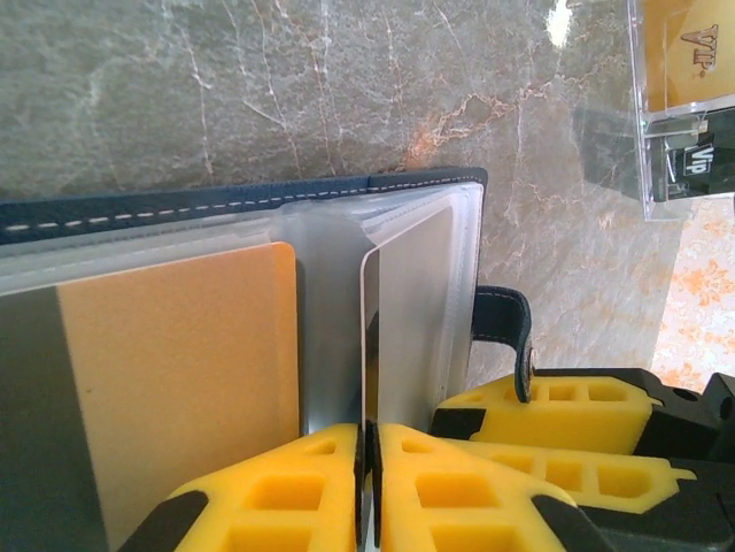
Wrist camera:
**Question:** For the log: distance between the spot at pixel 670,514 and the spot at pixel 405,131 in meters?
**Answer:** 0.10 m

**Question:** What's the camera's distance to the spot at pixel 405,131 in meters?
**Answer:** 0.12 m

**Question:** Work out how far the spot at pixel 41,189 is from the camera's viewpoint. In meters, please.
**Answer:** 0.06 m

**Question:** Estimate how far from the lens the spot at pixel 130,24 is. In meters, please.
**Answer:** 0.07 m

**Question:** So how far away from us is the spot at pixel 670,514 in this picture in meters?
**Answer:** 0.09 m

**Question:** What's the depth to the spot at pixel 285,280 in meters?
**Answer:** 0.08 m

**Question:** Depth-wise, which is further back, the spot at pixel 616,99 or the spot at pixel 292,47?
**Answer:** the spot at pixel 616,99

